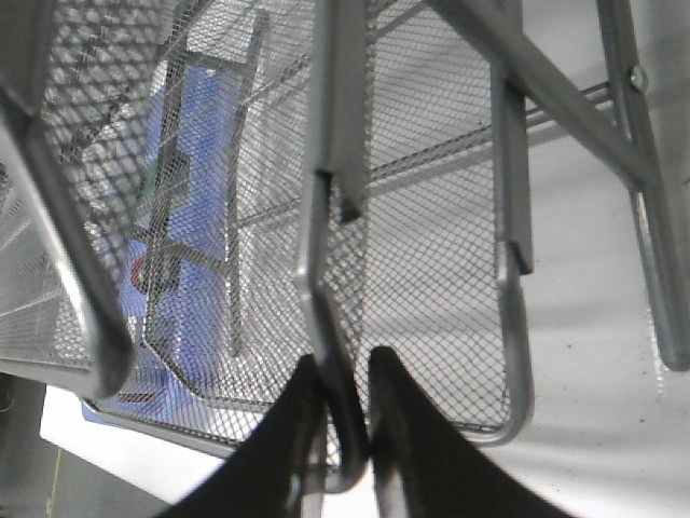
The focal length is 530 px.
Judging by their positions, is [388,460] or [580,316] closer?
[388,460]

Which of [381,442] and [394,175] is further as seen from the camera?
[394,175]

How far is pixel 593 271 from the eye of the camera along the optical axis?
19.3 cm

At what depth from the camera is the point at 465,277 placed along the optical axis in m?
0.23

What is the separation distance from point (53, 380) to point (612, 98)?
18.0 centimetres

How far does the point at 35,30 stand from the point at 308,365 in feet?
0.23

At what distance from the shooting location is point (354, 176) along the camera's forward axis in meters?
0.10

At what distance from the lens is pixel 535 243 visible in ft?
0.70

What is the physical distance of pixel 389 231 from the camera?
0.899ft

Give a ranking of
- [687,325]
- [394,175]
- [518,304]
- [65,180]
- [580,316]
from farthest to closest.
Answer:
[394,175] → [580,316] → [687,325] → [518,304] → [65,180]

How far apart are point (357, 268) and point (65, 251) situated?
5.2cm

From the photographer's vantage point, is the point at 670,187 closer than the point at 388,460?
No

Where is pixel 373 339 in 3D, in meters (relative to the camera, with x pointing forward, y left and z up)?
(0.273, -0.016, -0.048)

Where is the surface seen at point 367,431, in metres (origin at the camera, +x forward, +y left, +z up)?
(0.101, -0.005, -0.035)

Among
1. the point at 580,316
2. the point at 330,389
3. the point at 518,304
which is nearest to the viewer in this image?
the point at 330,389

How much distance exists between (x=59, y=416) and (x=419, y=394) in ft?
2.41

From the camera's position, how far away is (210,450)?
0.788 feet

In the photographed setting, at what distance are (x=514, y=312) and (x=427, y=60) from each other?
171mm

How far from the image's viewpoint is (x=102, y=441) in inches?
21.79

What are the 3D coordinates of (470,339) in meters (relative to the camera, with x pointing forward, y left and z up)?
(0.228, -0.055, -0.040)

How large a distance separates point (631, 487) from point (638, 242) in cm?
7.9

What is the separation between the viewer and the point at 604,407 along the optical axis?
0.18m

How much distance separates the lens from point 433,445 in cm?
7.6
